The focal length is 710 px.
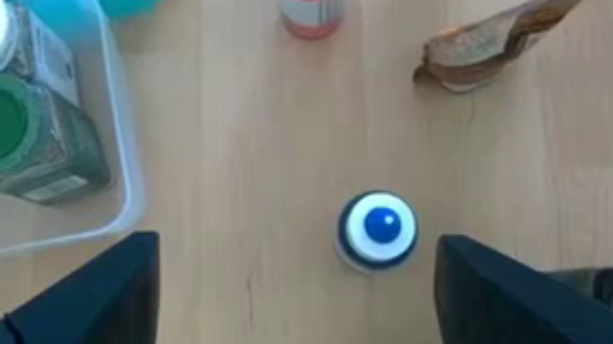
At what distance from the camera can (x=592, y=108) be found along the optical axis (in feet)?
1.315

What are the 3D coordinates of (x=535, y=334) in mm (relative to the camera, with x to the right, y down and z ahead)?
(24, 17, 80)

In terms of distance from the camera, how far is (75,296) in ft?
0.259

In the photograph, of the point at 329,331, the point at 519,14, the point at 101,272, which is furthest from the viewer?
the point at 329,331

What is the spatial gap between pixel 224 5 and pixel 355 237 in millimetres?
183

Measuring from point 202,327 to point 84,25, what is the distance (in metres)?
0.178

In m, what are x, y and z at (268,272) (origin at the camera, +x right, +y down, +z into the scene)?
(-0.022, 0.054, 0.388)

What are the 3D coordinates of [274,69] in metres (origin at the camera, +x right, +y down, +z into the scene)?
(-0.020, -0.059, 0.406)

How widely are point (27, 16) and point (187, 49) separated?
0.104 meters

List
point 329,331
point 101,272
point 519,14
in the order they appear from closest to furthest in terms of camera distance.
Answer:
point 101,272 → point 519,14 → point 329,331

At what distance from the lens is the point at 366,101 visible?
403mm

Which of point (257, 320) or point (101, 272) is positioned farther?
point (257, 320)

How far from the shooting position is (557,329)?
7.7cm

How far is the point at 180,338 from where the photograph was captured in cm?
38.3

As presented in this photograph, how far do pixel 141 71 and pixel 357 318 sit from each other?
7.30 inches

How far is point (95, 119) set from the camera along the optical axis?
39.9cm

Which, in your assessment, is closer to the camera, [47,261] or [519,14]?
[519,14]

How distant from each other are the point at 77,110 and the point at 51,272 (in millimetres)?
96

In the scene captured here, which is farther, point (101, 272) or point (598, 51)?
point (598, 51)

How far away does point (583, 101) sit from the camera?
40.2cm

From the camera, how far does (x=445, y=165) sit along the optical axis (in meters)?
0.397

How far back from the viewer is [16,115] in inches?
11.42

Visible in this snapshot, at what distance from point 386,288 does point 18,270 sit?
8.05 inches
